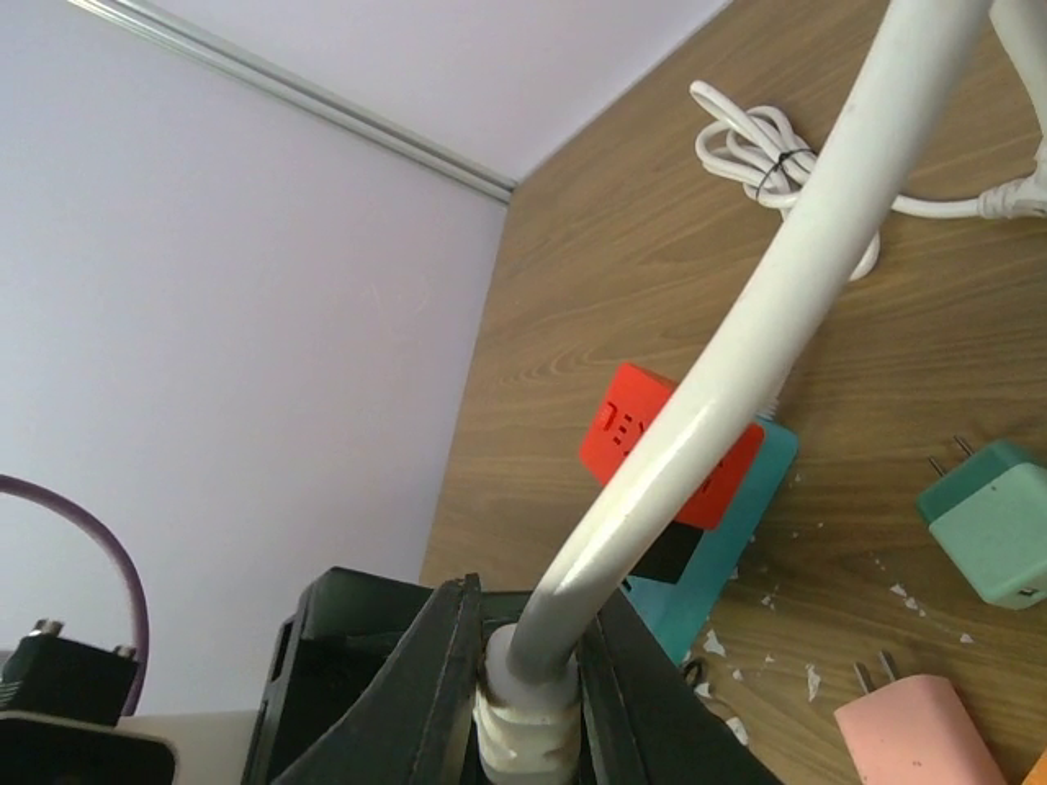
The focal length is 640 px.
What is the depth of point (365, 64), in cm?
73.7
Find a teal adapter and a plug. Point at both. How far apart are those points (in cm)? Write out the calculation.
Teal adapter: pixel (984, 511), depth ≈ 22.2 cm
Plug: pixel (910, 735), depth ≈ 22.2 cm
Difference across the image ≈ 8.3 cm
Depth difference = 22.2 - 22.2 = 0.0 cm
Distance = sqrt(difference across the image^2 + depth difference^2) = sqrt(8.3^2 + 0.0^2) = 8.3 cm
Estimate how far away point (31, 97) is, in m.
0.677
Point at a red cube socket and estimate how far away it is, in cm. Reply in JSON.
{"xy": [638, 393], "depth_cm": 31.6}
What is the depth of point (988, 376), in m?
0.259
